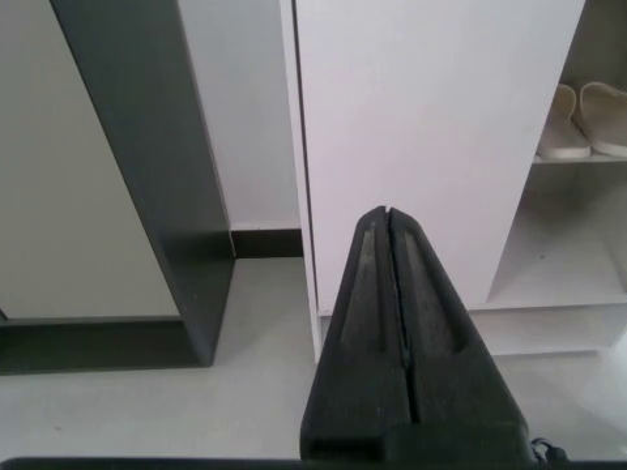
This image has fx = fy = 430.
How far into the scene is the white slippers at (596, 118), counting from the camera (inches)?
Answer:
20.9
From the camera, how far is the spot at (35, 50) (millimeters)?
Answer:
379
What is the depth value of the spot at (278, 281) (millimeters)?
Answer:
835
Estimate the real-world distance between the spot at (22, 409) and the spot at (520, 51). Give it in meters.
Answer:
0.812
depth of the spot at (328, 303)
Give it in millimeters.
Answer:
583
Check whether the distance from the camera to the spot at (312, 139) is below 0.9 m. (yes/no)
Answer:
yes
